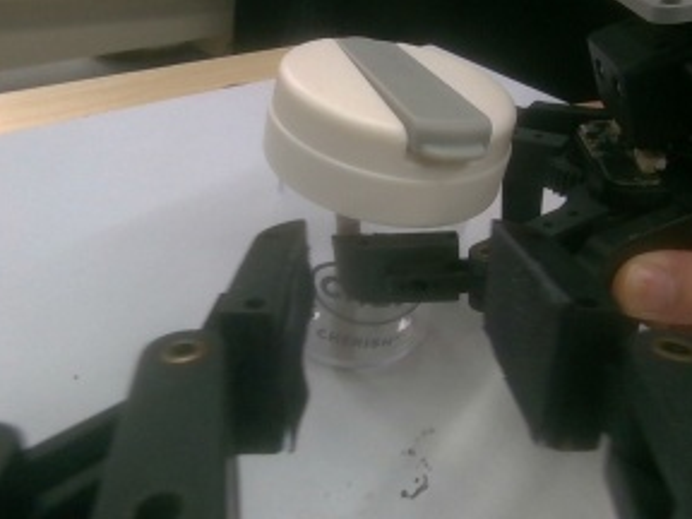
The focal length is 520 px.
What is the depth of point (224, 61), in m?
0.52
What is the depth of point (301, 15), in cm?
139.6
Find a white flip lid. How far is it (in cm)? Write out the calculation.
Location: (392, 116)
Edges: (269, 109), (508, 154)
Apparent size = sqrt((508 - 269)**2 + (154 - 109)**2) = 243 px
True size ~ 7.4 cm
Distance from the camera = focal length * true size / apparent size = 520 * 7.4 / 243 = 15.8 cm
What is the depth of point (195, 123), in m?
0.36
